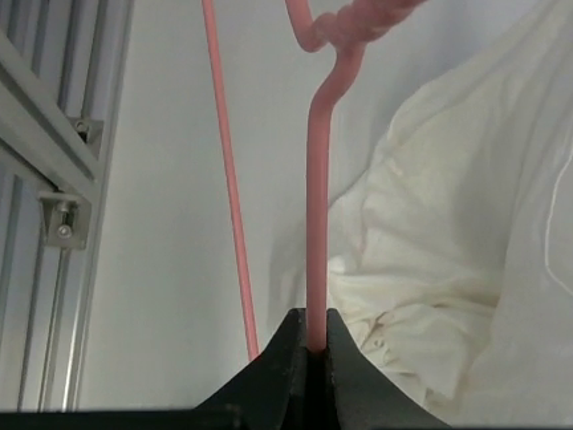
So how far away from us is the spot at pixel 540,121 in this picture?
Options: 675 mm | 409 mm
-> 409 mm
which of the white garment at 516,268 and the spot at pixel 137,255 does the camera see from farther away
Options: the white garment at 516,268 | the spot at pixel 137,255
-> the spot at pixel 137,255
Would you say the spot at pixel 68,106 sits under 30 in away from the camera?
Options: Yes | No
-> Yes
